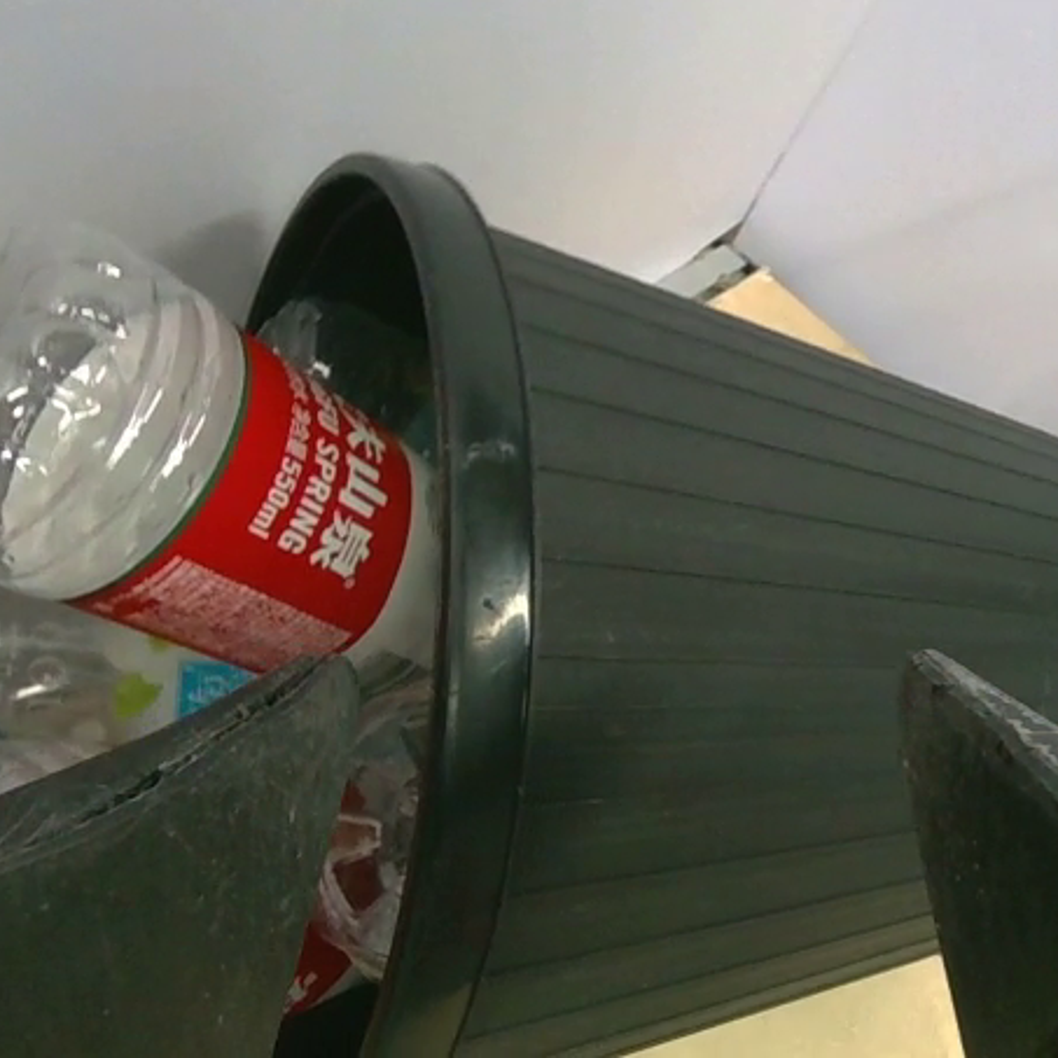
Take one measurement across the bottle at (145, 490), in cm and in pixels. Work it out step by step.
Real size ≈ 6.0 cm
Edges: (103, 616), (208, 303)
Size in pixels = √((208 - 103)² + (616 - 303)²) = 330 px
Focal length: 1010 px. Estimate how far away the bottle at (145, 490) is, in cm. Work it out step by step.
Depth = focal length × real size / size in pixels = 1010 × 6.0 / 330 = 18.4 cm
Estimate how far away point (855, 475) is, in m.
0.230
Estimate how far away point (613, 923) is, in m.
0.176
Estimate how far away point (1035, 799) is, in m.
0.094
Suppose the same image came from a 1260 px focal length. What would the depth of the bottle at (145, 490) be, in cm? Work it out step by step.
Depth = focal length × real size / size in pixels = 1260 × 6.0 / 330 = 22.9 cm
